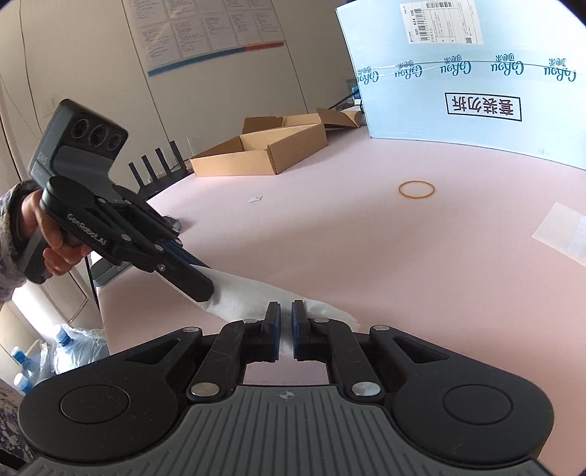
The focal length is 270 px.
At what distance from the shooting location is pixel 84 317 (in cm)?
91.6

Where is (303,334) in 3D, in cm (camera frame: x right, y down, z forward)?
(0.7, 3.4, 10.1)

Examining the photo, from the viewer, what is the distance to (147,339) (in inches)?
7.68

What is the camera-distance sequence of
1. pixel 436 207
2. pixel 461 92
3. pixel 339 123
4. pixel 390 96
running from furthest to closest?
pixel 339 123
pixel 390 96
pixel 461 92
pixel 436 207

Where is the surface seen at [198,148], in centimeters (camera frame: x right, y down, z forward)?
(-55.7, -62.1, 163.8)

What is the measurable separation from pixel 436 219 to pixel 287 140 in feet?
1.020

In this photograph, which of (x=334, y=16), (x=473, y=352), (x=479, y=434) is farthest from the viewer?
(x=334, y=16)

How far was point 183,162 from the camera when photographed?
1.344 m

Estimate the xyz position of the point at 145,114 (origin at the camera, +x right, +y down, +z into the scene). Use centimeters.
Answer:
(-82.8, -77.9, 134.7)

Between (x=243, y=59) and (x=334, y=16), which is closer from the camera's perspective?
(x=243, y=59)

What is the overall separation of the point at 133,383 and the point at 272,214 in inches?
10.87

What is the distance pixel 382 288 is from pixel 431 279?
3.5cm

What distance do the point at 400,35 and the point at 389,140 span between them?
0.667 ft

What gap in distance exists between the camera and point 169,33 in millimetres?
1244

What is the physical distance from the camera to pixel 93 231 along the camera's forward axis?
131 millimetres

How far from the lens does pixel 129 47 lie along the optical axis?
112.4cm

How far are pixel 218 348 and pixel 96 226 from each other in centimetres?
11.1

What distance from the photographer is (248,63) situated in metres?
1.678

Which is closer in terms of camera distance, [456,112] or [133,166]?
[456,112]

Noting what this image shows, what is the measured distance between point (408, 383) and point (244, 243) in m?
0.239

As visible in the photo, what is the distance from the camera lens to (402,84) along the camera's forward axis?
0.381 metres

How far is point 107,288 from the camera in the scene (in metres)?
0.291

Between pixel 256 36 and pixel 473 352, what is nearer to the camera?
pixel 473 352
